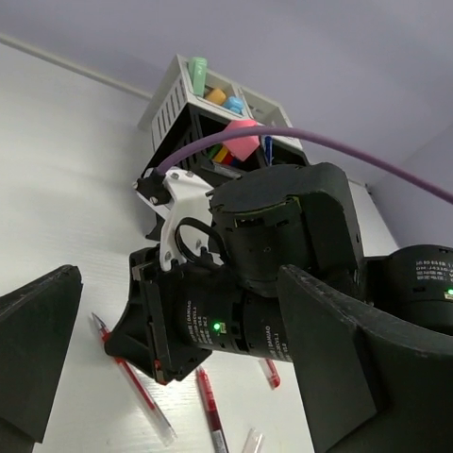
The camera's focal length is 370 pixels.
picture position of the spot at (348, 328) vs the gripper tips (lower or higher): lower
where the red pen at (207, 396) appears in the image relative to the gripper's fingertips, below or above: below
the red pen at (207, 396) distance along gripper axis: 20 mm
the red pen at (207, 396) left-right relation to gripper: right
